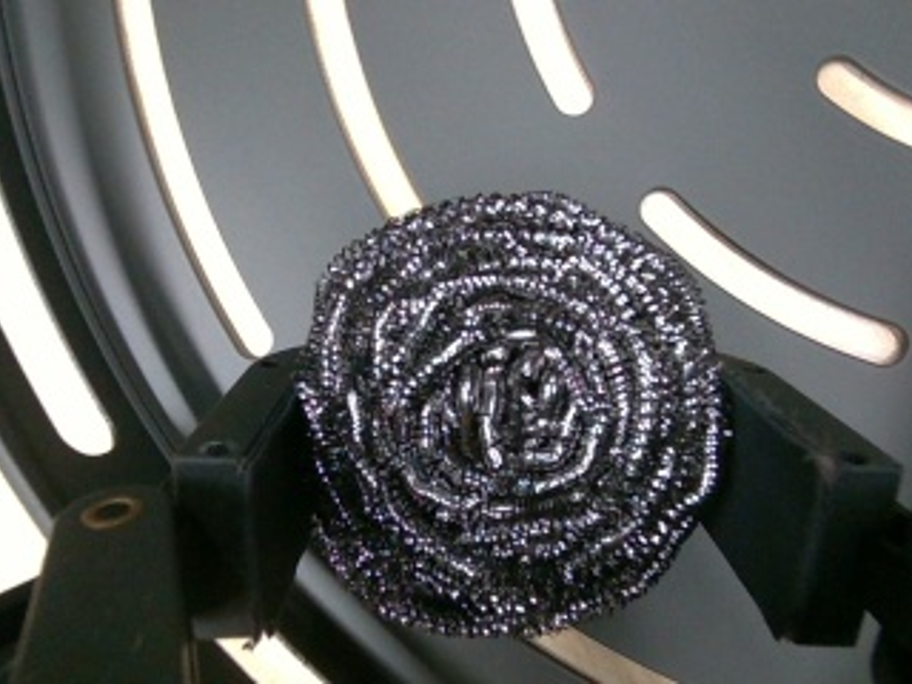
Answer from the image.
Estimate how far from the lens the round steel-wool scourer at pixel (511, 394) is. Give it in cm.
around 7.6 centimeters
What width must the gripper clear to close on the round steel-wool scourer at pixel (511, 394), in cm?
around 5.2 centimeters
